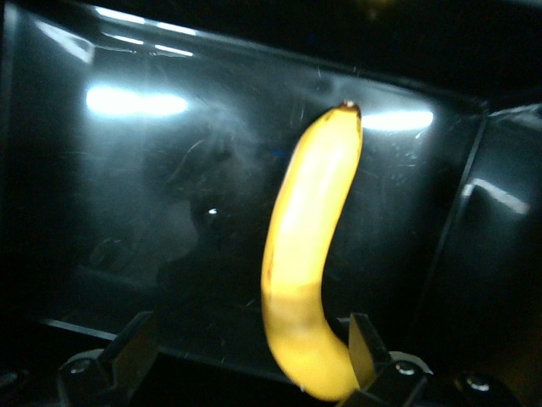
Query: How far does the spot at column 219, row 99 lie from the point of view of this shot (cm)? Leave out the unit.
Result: 20.5
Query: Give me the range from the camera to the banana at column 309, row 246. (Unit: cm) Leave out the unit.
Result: 17.9
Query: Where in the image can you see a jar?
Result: not in view
